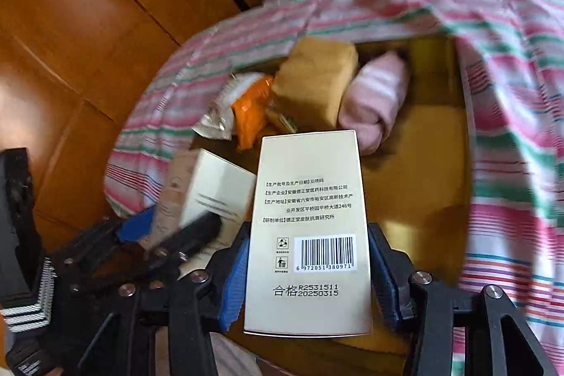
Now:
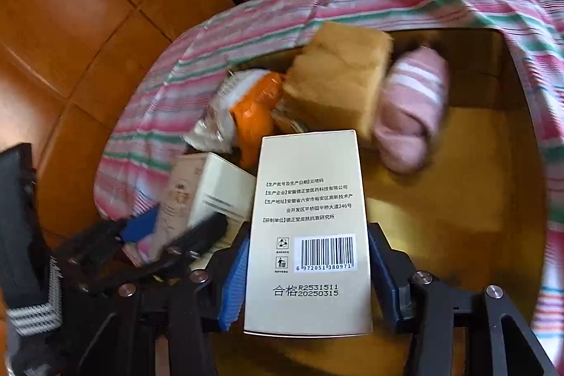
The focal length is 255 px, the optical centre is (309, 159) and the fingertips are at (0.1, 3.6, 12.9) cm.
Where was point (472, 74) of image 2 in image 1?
[431, 75]
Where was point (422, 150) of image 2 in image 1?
[376, 136]
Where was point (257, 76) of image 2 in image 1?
[254, 78]
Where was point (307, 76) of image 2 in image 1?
[289, 79]
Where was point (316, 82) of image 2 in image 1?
[295, 83]
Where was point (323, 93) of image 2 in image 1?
[299, 91]
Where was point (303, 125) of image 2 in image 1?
[290, 119]
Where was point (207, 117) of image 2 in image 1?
[212, 111]
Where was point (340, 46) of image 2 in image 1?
[314, 54]
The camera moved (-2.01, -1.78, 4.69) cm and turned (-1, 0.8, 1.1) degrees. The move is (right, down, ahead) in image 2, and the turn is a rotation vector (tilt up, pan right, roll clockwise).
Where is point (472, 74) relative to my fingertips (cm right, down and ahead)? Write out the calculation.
Match in image 1: (431, 75)
Lens distortion: too large to triangulate
Depth by eye ~ 17.1 cm
Right of the camera ~ 13.5 cm
Down from the camera ~ -7.0 cm
Offset = (right, down, depth) - fingertips = (13.5, -7.0, 17.1) - (0.1, 3.6, 12.9) = (13.4, -10.6, 4.2) cm
If I closed now, would that point be between the fingertips? no
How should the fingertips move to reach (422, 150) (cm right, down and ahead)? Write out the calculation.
Match in image 1: (376, 136)
Lens distortion: too large to triangulate
Depth by eye ~ 15.3 cm
Right of the camera ~ 7.3 cm
Down from the camera ~ -0.6 cm
Offset = (right, down, depth) - fingertips = (7.3, -0.6, 15.3) - (0.1, 3.6, 12.9) = (7.2, -4.2, 2.4) cm
If I closed now, would that point be between the fingertips? no
